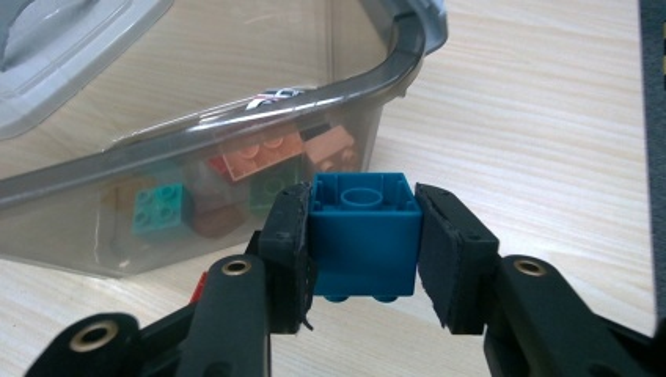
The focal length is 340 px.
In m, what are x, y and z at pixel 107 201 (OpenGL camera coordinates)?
(-0.091, -0.005, -0.137)

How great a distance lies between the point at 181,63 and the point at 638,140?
15.29 inches

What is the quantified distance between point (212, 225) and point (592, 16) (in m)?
0.383

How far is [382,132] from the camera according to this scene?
0.271 meters

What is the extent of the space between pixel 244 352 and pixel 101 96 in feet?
1.145

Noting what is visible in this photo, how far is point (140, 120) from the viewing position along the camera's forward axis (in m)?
0.295

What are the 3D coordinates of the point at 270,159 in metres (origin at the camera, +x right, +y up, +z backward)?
(-0.027, 0.013, -0.150)

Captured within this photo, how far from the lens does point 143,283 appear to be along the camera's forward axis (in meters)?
0.226

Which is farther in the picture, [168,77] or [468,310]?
[168,77]

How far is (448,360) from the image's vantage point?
0.191 metres

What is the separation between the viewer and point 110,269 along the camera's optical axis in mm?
204

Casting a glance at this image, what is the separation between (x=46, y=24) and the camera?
1.177 feet

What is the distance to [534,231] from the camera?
0.733 ft

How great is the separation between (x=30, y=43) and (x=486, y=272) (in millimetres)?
465

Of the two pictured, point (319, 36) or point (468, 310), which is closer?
point (468, 310)

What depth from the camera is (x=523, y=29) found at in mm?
318

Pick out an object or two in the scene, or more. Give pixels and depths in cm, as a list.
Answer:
- blue brick (362, 231): 8.9 cm

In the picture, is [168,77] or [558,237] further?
[168,77]
